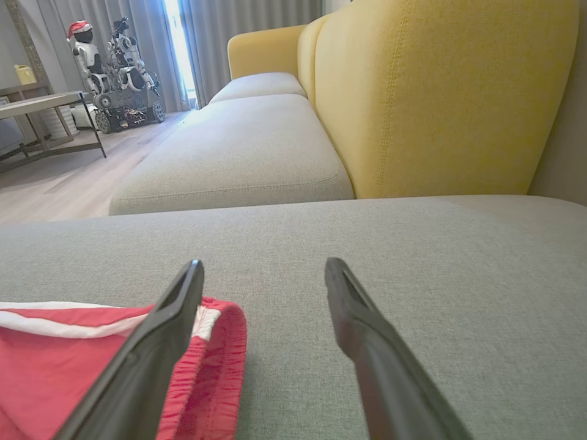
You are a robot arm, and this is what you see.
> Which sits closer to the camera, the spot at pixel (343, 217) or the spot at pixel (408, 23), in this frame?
The spot at pixel (343, 217).
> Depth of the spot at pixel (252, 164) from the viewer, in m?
Approx. 0.683 m.
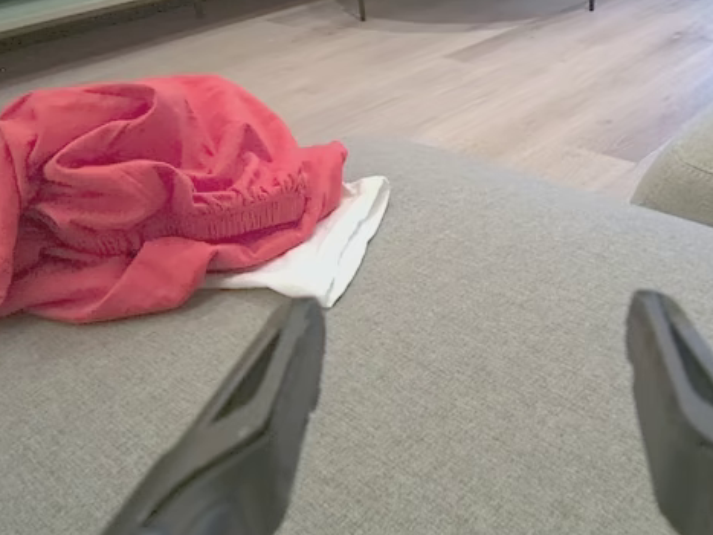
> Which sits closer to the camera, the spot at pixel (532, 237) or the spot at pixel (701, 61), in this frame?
The spot at pixel (532, 237).
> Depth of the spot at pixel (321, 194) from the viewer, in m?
Approx. 0.455 m.
